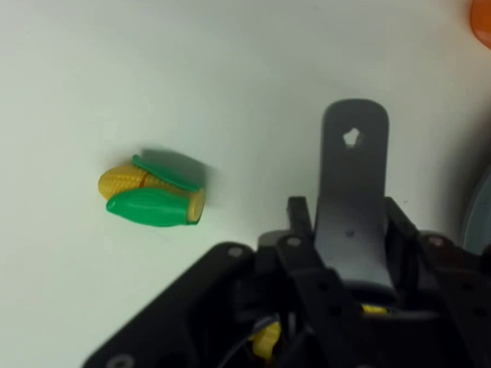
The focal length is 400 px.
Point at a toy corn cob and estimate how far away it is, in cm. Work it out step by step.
Location: (153, 198)
Edges: (102, 174), (200, 217)
Size in pixels = sqrt((200 - 102)^2 + (217 - 174)^2) = 107 px
Physical size ≈ 7.8 cm
Distance = focal length * physical size / size in pixels = 400 * 7.8 / 107 = 29.2 cm
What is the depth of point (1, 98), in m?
0.308
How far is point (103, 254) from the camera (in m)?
0.344
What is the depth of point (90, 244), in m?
0.342
